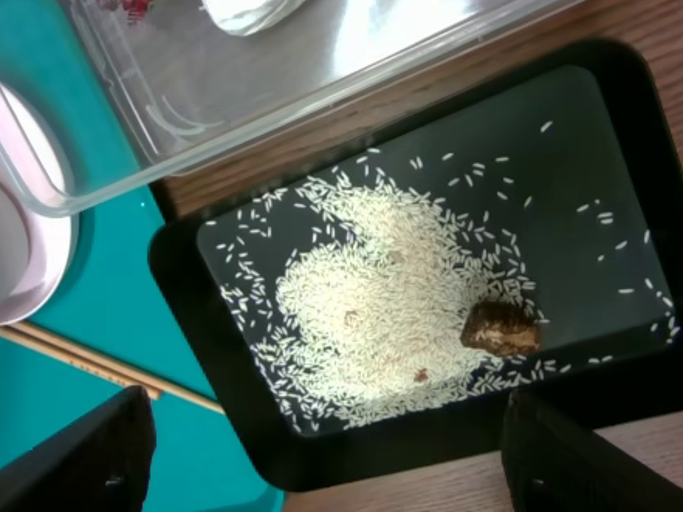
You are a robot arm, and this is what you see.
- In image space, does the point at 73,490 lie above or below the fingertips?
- Below
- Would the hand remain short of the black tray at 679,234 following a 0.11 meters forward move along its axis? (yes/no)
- Yes
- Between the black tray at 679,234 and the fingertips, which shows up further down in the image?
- The fingertips
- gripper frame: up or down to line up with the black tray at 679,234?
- Down
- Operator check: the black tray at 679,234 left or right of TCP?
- Right
